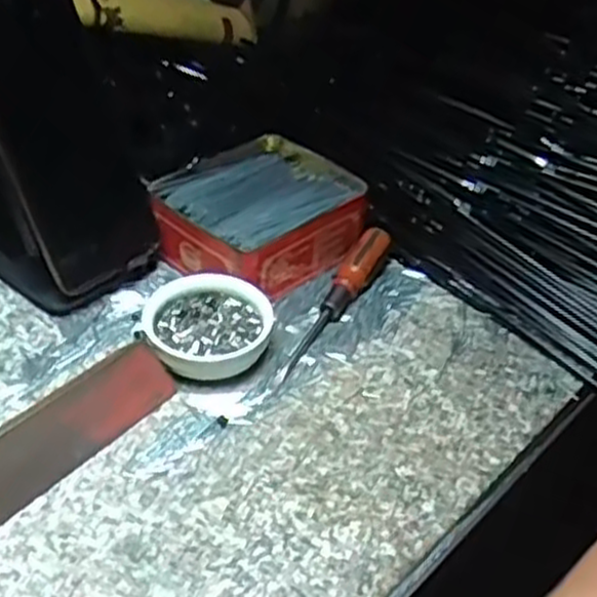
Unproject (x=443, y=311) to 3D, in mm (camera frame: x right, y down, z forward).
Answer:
(95, 9, 531)

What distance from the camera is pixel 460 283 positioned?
0.54m

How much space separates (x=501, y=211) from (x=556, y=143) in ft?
0.24

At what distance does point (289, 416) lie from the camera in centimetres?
45.0

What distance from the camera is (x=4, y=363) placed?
47.1 cm

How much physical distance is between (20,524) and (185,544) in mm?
79

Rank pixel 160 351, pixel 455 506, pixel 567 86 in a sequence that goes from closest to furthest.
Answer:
pixel 455 506
pixel 160 351
pixel 567 86

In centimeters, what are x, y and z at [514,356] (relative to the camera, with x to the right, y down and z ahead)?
(13.5, 3.6, 50.3)

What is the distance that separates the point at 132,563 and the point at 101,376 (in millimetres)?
104

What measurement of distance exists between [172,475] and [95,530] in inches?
1.88

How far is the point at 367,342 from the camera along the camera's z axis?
50.5 centimetres

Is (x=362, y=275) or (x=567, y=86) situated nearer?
(x=362, y=275)

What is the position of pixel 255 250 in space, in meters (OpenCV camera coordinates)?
(-0.026, -0.029, 0.498)

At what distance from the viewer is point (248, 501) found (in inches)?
15.91

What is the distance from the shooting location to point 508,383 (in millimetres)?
481

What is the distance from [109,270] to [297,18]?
0.35 meters

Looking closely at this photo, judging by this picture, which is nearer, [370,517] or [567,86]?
[370,517]

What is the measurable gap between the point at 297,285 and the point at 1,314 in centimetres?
18.6

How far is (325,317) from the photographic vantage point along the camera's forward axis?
1.671ft

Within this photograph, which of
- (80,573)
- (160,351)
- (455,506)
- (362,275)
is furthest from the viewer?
(362,275)

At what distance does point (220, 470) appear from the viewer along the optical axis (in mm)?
418

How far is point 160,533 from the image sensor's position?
385 millimetres

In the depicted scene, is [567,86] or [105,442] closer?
[105,442]
